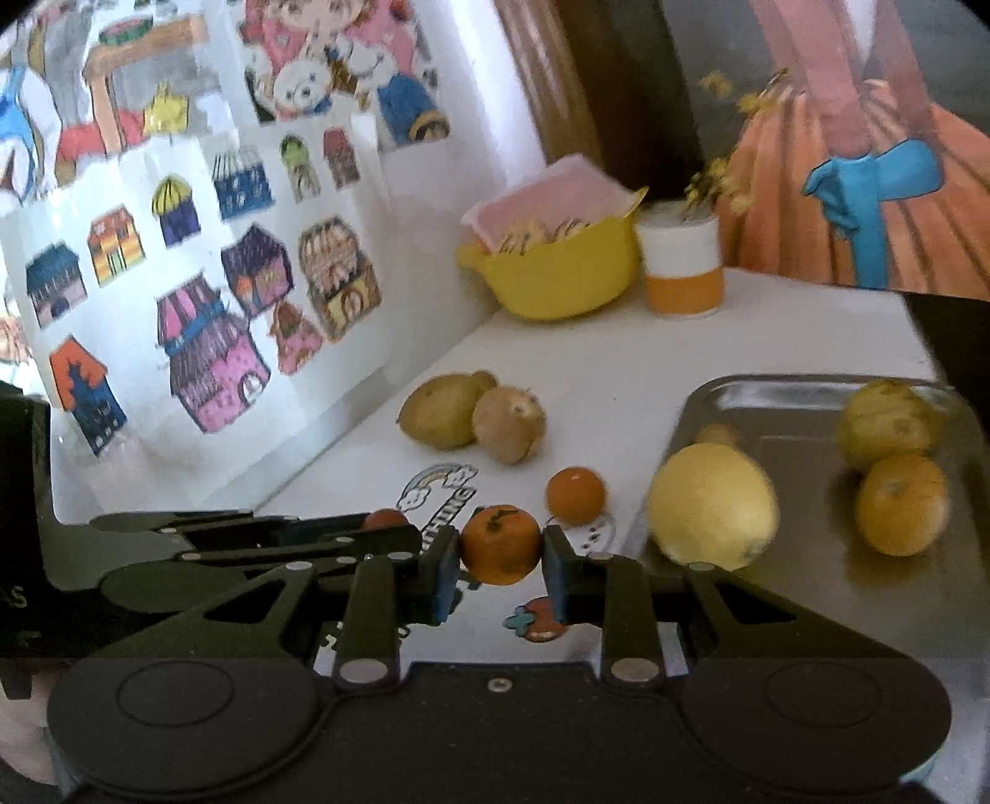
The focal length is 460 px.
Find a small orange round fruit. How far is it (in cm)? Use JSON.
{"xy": [500, 540], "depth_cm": 13.6}
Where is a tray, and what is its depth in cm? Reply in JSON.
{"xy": [847, 590], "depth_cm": 15.4}
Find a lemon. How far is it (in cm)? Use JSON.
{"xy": [713, 509], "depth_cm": 17.2}
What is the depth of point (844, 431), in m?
0.192
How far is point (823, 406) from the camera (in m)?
0.252
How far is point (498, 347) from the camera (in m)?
0.484
